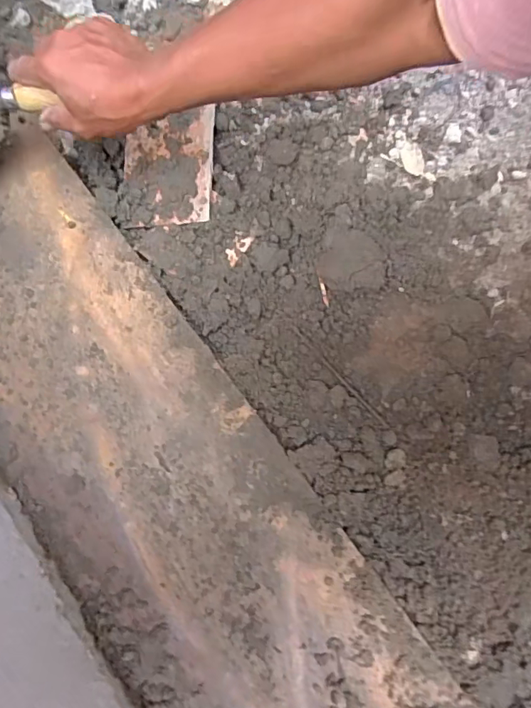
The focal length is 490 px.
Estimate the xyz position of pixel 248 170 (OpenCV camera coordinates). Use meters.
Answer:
(-0.024, -0.226, 0.620)

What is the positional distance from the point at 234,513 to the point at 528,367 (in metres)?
0.349

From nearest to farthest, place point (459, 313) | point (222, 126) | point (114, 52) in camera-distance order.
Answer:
point (114, 52)
point (459, 313)
point (222, 126)

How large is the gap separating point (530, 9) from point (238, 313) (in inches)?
14.46

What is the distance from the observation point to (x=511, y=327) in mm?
568

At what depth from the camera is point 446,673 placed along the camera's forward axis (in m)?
0.482

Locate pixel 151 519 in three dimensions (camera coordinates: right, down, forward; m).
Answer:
(-0.119, 0.172, 0.491)

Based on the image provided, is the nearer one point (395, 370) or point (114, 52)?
point (114, 52)

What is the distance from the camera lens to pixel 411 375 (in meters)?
0.559

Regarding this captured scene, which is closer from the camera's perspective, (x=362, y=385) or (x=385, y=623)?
(x=385, y=623)

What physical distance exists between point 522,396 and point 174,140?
1.624ft

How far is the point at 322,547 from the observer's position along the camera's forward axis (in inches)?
19.65

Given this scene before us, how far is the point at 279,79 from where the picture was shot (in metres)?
0.404

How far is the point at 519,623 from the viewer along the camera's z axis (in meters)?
0.504

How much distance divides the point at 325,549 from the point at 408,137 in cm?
47.9

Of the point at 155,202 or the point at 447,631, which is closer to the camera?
the point at 447,631

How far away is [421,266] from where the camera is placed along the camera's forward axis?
1.871 feet

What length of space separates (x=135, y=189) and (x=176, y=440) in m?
0.299

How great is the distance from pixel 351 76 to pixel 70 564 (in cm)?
50.5

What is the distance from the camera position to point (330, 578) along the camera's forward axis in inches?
19.32

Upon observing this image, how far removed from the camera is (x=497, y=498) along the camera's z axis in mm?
523

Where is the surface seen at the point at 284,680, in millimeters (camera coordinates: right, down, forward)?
(17, 316, 461)

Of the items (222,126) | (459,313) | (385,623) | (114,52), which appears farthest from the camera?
(222,126)
